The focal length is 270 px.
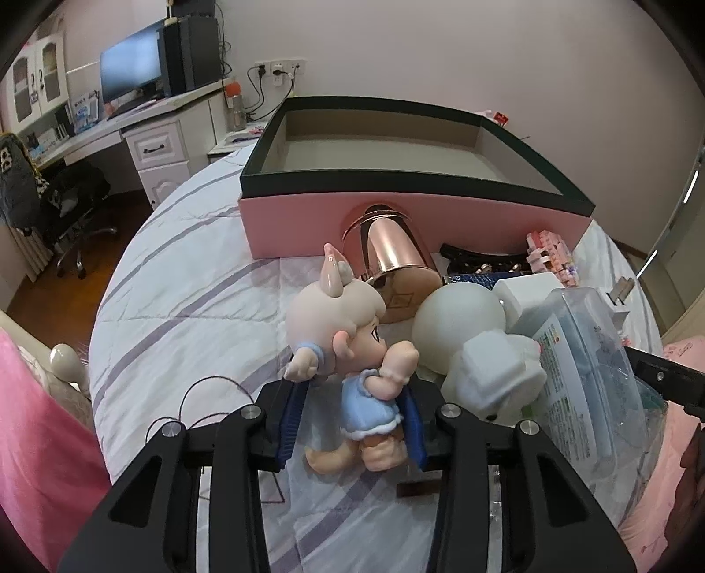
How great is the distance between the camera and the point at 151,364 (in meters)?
0.114

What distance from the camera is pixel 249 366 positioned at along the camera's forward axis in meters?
0.120

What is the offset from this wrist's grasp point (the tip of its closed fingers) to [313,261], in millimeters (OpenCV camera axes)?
(-20, -53, 40)

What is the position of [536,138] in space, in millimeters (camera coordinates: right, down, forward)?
(1110, -880, 1102)

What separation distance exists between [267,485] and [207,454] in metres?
0.040

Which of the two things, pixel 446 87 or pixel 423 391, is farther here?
pixel 446 87

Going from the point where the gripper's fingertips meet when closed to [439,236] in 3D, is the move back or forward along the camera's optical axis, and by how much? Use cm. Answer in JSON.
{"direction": "forward", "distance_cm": 3.9}

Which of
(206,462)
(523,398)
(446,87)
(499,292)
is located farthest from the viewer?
(446,87)

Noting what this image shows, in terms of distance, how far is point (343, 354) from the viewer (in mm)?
86

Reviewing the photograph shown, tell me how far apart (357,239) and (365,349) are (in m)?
0.065

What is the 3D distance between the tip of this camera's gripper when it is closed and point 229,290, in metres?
0.079

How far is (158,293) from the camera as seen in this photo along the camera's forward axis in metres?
0.143

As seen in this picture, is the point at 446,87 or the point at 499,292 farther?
the point at 446,87

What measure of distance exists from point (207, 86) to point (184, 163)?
375 millimetres

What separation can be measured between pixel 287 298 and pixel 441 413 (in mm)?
103

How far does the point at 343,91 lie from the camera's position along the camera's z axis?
1069mm

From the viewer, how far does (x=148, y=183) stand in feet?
2.894

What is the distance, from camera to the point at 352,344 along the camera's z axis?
9.0cm

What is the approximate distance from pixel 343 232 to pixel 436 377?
0.095 meters

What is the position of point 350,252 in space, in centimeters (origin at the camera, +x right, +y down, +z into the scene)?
(0.2, -1.9, 13.7)

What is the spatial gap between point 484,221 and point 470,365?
115 mm

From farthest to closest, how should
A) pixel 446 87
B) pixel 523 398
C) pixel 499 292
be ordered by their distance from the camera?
pixel 446 87 → pixel 499 292 → pixel 523 398

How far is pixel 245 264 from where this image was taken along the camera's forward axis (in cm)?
16.4

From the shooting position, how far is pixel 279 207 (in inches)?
5.67

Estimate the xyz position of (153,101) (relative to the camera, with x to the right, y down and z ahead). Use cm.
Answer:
(-81.7, -80.1, 71.8)

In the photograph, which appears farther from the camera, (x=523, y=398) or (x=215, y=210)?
(x=215, y=210)

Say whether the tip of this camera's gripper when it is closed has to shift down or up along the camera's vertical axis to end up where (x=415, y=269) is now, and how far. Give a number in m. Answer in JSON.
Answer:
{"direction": "up", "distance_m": 0.044}
